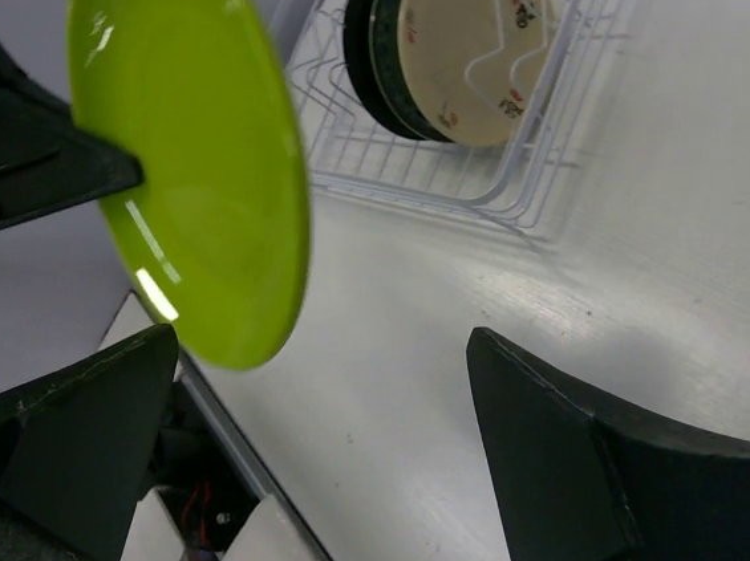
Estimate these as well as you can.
How far the fingers are from the lime green plate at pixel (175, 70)?
1. 11.3 cm
2. 6.4 cm
3. 19.9 cm
-> 1
The rack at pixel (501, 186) is on the left or the right of the end effector?
1. left
2. right
-> 2
how far till the fingertips are even with the rack
1. 24.1 cm
2. 17.1 cm
-> 1
